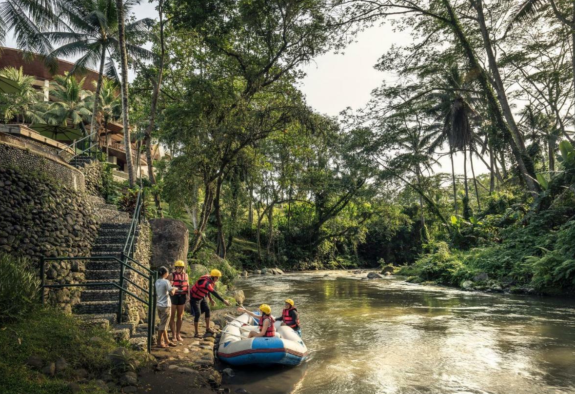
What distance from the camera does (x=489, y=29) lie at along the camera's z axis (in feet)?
71.7

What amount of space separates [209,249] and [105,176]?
871 centimetres

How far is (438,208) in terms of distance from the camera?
31.9 meters

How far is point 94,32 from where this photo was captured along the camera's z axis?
24.1 m

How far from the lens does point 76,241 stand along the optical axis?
864cm

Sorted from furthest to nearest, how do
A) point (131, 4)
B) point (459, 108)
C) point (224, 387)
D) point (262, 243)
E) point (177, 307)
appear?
point (262, 243), point (459, 108), point (131, 4), point (177, 307), point (224, 387)

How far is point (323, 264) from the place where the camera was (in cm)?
3831

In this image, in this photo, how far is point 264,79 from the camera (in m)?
17.2

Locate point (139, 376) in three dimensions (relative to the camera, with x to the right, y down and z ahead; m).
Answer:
(-2.11, 2.55, 5.59)

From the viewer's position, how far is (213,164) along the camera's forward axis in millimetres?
16521

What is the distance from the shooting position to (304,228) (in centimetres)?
3769

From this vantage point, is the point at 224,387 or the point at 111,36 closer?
the point at 224,387

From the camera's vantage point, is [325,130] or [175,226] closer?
[175,226]

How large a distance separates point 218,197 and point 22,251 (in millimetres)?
11499

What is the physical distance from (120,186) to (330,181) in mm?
20683

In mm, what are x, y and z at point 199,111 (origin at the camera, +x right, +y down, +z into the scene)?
(-3654, -3540, 16193)

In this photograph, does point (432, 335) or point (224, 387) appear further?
point (432, 335)

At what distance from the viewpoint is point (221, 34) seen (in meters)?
15.9

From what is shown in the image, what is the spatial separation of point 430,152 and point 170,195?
22.8 metres

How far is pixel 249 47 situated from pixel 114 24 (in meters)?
11.9

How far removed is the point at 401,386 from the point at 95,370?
4.73 m

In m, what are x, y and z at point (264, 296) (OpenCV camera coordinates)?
(-1.04, 4.40, 17.41)

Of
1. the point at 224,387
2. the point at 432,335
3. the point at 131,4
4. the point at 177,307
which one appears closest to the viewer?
the point at 224,387
